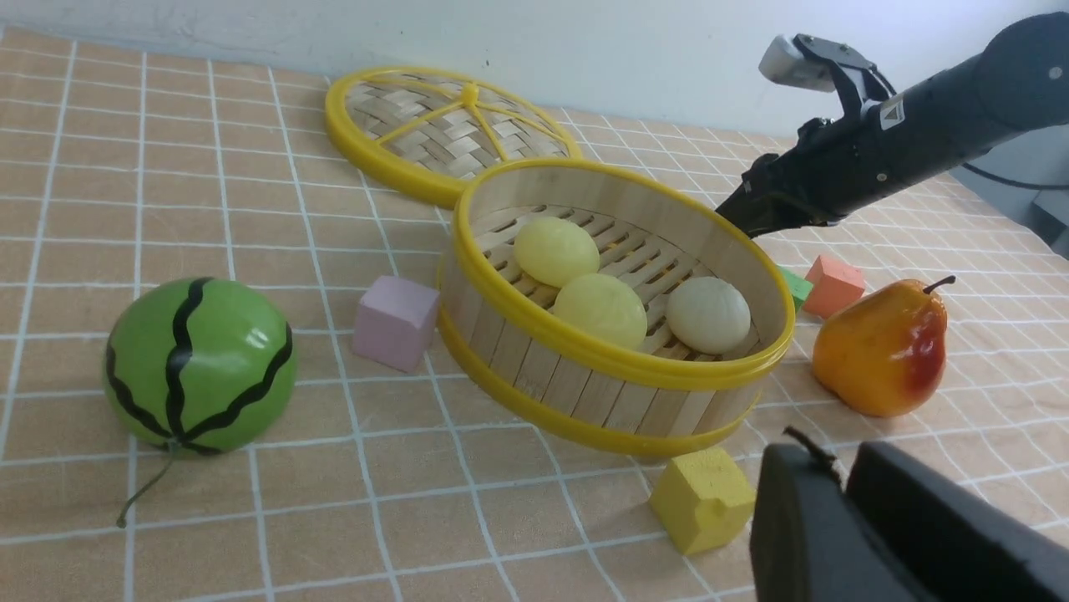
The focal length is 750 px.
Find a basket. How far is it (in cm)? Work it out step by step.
Location: (651, 402)
Edges: (452, 245), (766, 374)
Size in pixels = √((766 - 452)² + (374 - 245)²) = 339 px
Real size ≈ 18.7 cm
Distance from the camera = focal length · real size / size in pixels = 750 · 18.7 / 339 = 41.4 cm
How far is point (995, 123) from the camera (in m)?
0.40
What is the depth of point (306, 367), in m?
0.40
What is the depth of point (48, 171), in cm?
46.1
